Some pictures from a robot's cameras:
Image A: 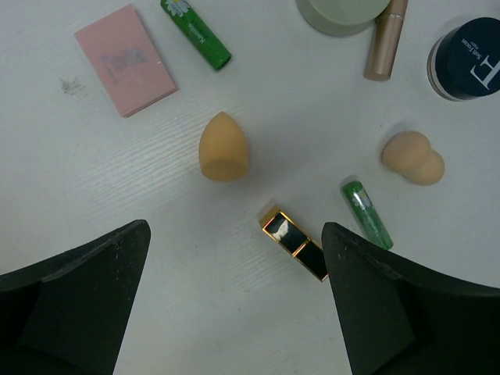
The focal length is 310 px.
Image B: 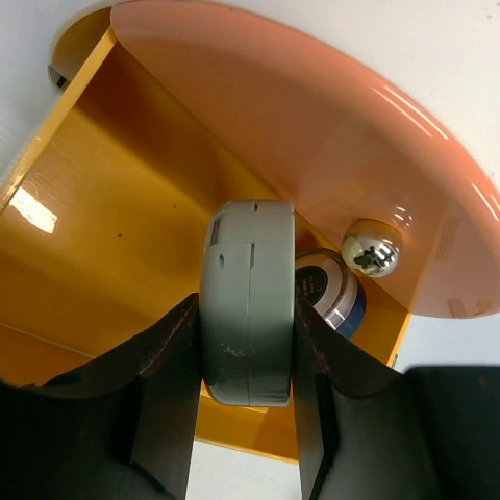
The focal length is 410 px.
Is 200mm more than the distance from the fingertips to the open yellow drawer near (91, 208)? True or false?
True.
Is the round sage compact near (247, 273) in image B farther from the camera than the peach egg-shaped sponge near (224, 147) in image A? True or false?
False.
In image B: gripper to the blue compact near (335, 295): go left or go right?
Right.
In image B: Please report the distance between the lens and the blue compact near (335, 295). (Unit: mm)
About 225mm.
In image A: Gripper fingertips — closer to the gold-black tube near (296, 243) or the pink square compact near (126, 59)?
The gold-black tube.
